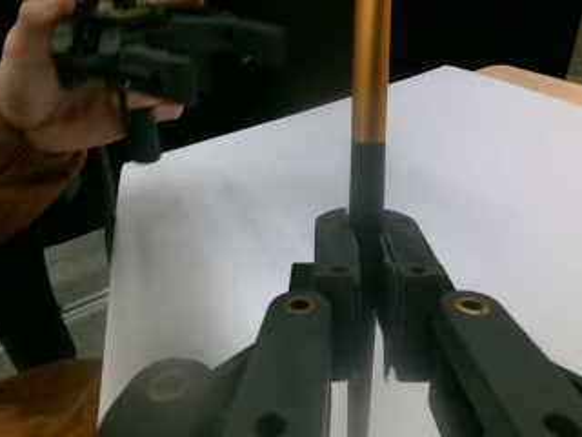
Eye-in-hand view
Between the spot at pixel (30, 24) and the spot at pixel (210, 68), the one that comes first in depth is the spot at pixel (30, 24).
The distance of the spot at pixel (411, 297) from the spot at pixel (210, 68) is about 272 mm.
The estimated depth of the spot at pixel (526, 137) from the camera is 374 mm.
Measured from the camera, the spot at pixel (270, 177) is 421 mm away.
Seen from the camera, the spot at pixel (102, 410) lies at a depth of 240 mm.
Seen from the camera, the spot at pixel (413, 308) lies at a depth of 74 mm.
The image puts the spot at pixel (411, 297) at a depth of 73 mm.
